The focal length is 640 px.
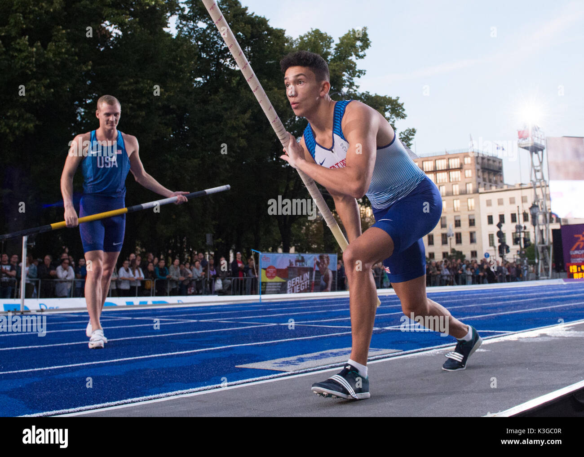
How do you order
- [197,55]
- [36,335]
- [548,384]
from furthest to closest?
[197,55] → [36,335] → [548,384]

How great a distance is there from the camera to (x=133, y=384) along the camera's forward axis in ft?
15.1

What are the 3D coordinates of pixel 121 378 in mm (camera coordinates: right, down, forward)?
(-1305, 1152, 4918)

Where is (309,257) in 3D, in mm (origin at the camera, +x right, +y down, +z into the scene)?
(619, 1019, 22359)

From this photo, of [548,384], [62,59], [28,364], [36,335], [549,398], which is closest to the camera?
[549,398]

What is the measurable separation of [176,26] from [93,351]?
2732 centimetres

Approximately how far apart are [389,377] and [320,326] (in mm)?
5086

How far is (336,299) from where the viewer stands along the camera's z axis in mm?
19562

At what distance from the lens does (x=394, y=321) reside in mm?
10109

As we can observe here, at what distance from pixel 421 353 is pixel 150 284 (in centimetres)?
1405

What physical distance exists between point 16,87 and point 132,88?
359 centimetres

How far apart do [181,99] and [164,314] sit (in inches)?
534

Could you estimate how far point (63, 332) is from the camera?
30.0 ft

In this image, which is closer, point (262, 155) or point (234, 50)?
point (234, 50)

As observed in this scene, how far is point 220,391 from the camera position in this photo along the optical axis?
165 inches

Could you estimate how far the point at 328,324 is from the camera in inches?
391

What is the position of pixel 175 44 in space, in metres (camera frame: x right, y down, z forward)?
(-4.75, -7.49, 26.11)

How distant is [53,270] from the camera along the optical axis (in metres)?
16.8

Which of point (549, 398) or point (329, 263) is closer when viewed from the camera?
point (549, 398)

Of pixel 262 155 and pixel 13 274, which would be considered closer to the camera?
pixel 13 274

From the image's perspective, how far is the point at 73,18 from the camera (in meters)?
21.2

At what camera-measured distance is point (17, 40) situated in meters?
19.0

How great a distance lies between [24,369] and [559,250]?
102ft
